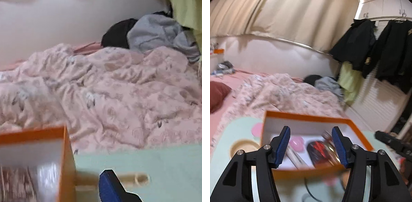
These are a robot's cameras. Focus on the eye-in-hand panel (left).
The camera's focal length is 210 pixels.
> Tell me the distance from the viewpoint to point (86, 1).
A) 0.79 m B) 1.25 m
B
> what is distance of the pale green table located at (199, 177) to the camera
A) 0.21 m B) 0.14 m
A
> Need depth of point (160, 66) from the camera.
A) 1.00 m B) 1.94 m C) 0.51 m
A
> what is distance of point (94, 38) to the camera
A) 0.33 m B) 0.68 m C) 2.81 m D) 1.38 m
D
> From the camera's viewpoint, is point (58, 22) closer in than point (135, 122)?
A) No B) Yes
A
